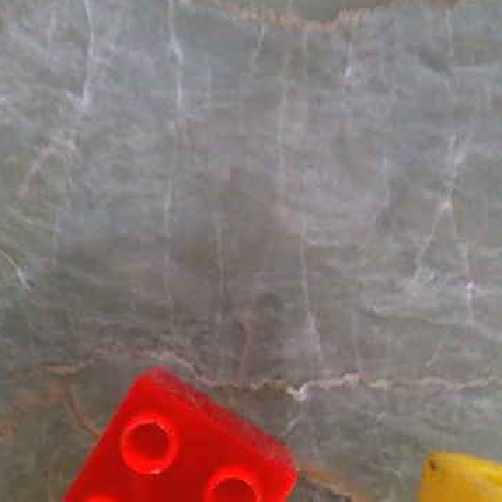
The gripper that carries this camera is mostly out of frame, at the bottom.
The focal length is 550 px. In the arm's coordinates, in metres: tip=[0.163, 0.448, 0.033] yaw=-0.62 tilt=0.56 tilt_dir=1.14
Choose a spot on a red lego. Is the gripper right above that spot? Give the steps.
Red lego: pixel (182, 487)
Where the gripper would land: (204, 479)
Gap right in the image ≈ -0.003 m
Gap up in the image ≈ 0.000 m
Image right, in the arm's axes = (cos(yaw), sin(yaw)) = (cos(-0.62), sin(-0.62)) = (0.814, -0.581)
Image up, in the arm's axes = (-sin(yaw), cos(yaw)) = (0.581, 0.814)
Move = gap right × image right + gap up × image up = -0.003 × (0.814, -0.581) + 0.000 × (0.581, 0.814) = (-0.002, 0.002) m
Goal = tip + move = (0.163, 0.448) + (-0.002, 0.002) = (0.161, 0.450) m
Distance to move = √((-0.002)² + 0.002²) = 0.003 m
Lined up (within 0.02 m)? 0.003 < 0.02, so yes
